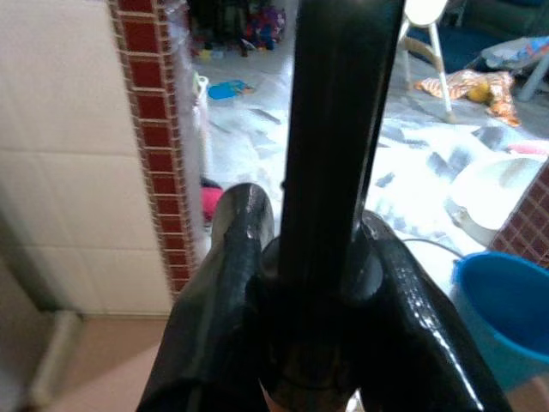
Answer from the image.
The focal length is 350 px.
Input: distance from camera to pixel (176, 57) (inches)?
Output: The camera is 19.4 inches from pixel (176, 57).
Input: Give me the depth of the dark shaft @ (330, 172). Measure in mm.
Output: The dark shaft @ (330, 172) sits about 59 millimetres away.
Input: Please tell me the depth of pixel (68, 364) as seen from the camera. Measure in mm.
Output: The depth is 801 millimetres.
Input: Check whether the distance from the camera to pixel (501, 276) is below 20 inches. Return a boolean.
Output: False
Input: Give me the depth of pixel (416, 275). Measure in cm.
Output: That's 6.6 centimetres.
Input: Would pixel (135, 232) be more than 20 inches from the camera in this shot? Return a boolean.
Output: True
